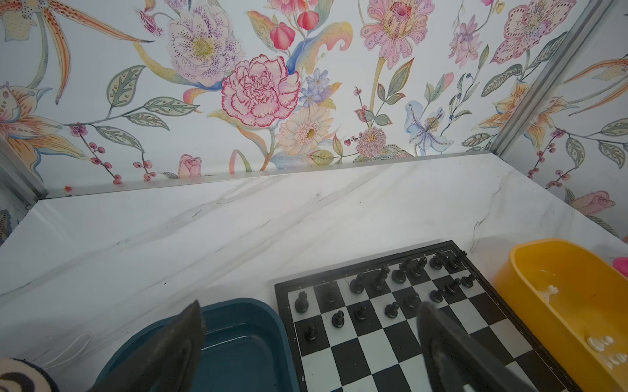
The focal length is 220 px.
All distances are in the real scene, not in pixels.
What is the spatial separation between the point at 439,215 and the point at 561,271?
7.66 inches

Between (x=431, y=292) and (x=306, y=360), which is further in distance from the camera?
(x=431, y=292)

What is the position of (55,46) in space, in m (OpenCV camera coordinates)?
(-0.375, -0.197, 0.322)

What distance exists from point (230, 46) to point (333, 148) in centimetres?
30.5

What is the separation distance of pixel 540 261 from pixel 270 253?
1.506 feet

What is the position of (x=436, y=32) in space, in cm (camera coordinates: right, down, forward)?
(27.2, -31.8, 47.4)

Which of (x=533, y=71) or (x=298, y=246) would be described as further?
(x=533, y=71)

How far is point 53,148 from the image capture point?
39.7 cm

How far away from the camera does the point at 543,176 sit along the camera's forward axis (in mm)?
638

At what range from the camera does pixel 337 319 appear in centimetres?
27.0

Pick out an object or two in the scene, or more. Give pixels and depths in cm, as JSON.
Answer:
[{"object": "teal tray", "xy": [237, 339], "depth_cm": 26.6}]

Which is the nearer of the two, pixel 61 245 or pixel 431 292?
pixel 431 292

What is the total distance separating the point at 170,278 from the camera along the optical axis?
31.8cm

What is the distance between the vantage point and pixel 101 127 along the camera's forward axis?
0.399m

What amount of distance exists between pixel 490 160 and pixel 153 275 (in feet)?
2.808

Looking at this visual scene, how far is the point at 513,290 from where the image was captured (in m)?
0.311

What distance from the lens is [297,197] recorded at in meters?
0.467

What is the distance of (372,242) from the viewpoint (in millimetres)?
399
